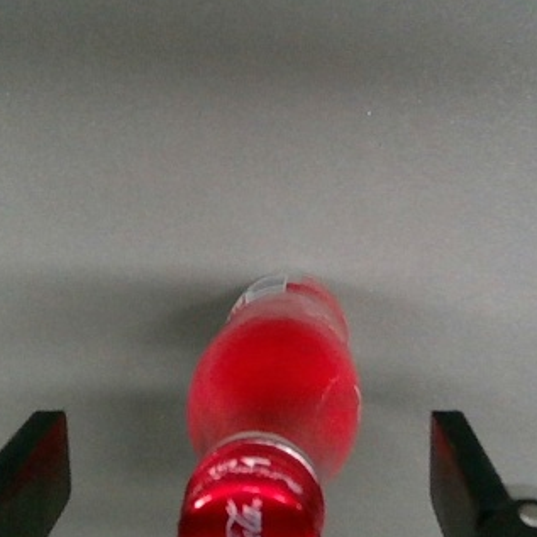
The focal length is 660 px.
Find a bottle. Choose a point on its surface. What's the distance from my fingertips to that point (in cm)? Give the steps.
Where the fingertips would meet: at (241, 426), depth ≈ 15.5 cm
Bottle: at (276, 395), depth ≈ 15.3 cm
Forward = object depth − fingertip depth = 15.3 − 15.5 = -0.2 cm
Right of the fingertips ≈ 0.9 cm
Down from the fingertips ≈ -0.8 cm
Distance = √(forward² + right² + down²) = √((-0.2)² + 0.9² + (-0.8)²) = 1.2 cm
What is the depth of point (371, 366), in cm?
29.7
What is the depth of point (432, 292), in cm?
29.5
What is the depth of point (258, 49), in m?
0.294
